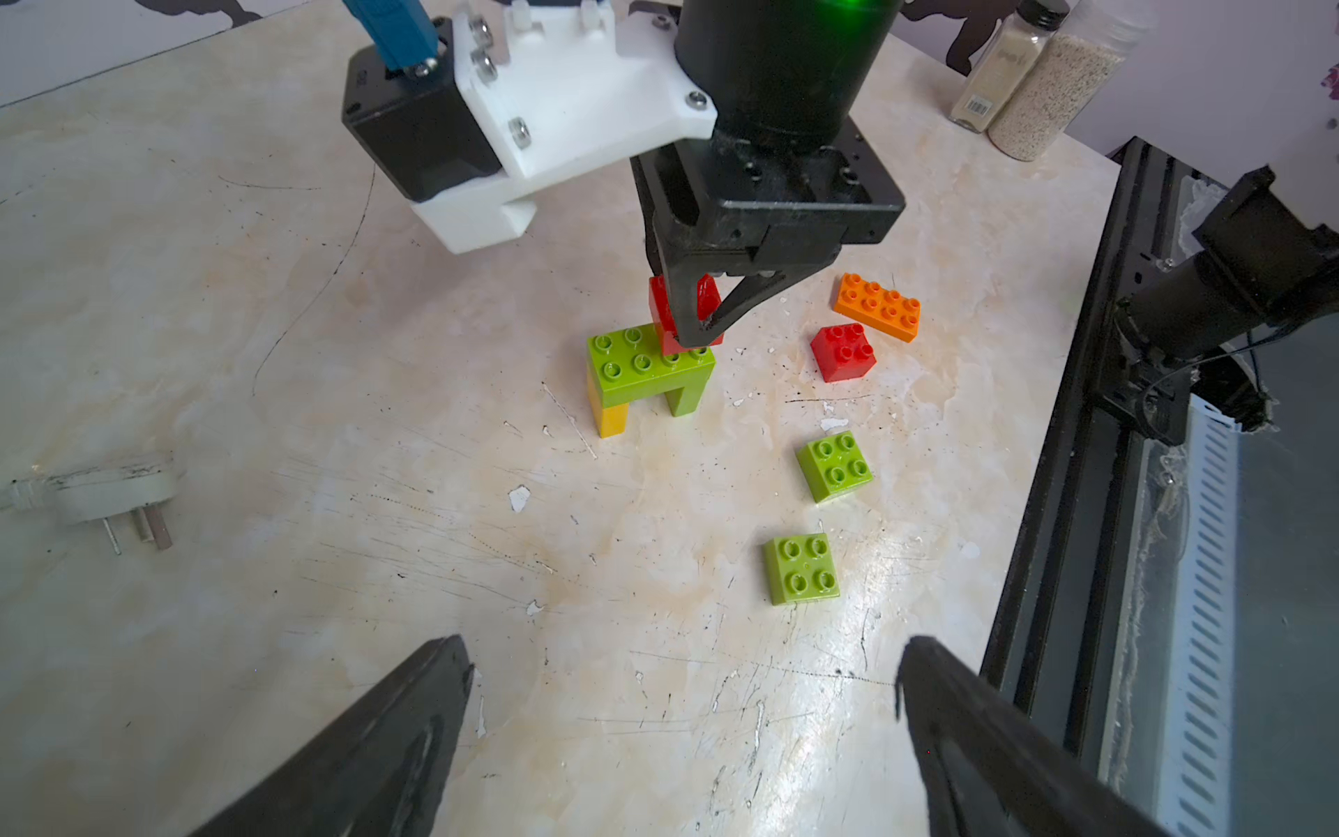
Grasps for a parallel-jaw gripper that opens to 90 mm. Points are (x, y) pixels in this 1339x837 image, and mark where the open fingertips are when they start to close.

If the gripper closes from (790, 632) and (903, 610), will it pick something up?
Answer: No

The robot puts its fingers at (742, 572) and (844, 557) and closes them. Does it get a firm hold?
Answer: Yes

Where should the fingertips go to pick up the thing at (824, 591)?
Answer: [[750, 575], [839, 567]]

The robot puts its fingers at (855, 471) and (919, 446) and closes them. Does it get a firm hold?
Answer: No

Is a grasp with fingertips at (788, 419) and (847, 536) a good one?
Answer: Yes

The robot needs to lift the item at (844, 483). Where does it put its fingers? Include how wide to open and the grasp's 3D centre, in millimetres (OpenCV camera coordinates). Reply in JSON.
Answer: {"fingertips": [[789, 495], [872, 460]], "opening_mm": 64, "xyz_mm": [99, 44, 291]}

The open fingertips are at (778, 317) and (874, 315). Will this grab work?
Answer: No

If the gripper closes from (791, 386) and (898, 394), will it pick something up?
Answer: No

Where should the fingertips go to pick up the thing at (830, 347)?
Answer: [[797, 372], [888, 363]]

